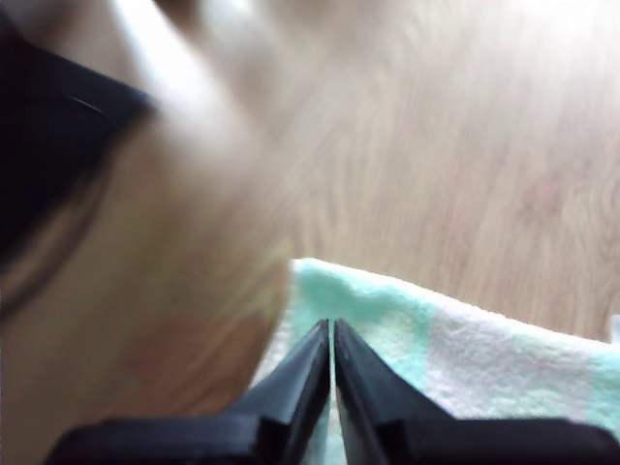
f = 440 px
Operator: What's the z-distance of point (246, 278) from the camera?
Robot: About 0.259 m.
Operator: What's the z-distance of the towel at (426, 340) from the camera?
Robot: About 0.225 m.
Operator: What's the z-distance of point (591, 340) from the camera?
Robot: About 0.240 m.
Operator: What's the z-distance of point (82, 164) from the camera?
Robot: About 0.297 m.
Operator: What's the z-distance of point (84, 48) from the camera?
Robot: About 0.357 m.
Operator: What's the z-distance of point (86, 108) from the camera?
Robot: About 0.314 m.
